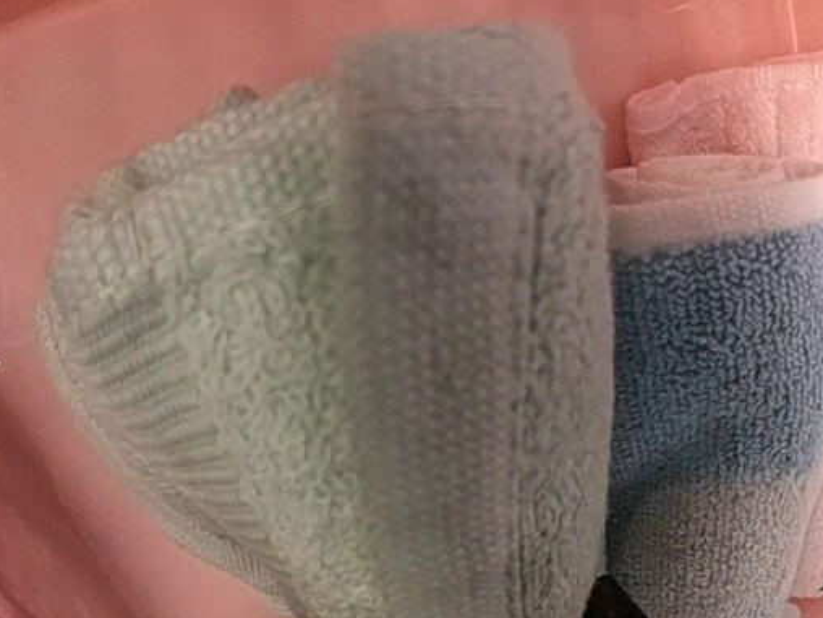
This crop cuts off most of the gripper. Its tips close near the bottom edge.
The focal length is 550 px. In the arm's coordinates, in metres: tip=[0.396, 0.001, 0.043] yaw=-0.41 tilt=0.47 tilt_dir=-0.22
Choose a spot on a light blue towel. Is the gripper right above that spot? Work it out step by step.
Light blue towel: at (728, 244)
Spot straight below the gripper: (469, 603)
Offset right in the picture ≈ 0.034 m
Offset up in the picture ≈ 0.065 m
Picture right, in the arm's axes = (cos(yaw), sin(yaw)) = (cos(-0.41), sin(-0.41)) = (0.917, -0.399)
Picture up, in the arm's axes = (-sin(yaw), cos(yaw)) = (0.399, 0.917)
Move = offset right · picture right + offset up · picture up = 0.034 · (0.917, -0.399) + 0.065 · (0.399, 0.917) = (0.057, 0.046) m
Goal = tip + move = (0.396, 0.001) + (0.057, 0.046) = (0.453, 0.047) m
Distance to move = √(0.057² + 0.046²) = 0.073 m
Lined up (within 0.02 m)? 0.073 ≥ 0.02, so no
